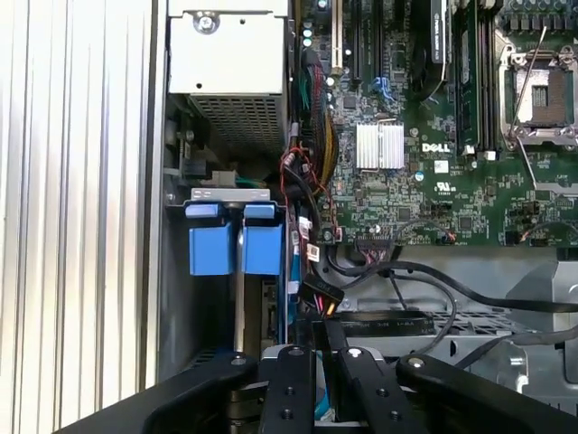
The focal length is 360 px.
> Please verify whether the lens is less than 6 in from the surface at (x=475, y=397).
Yes
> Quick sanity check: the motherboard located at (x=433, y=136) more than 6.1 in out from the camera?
Yes
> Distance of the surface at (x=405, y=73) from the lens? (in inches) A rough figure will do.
13 in
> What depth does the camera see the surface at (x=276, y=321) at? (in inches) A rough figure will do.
8 in
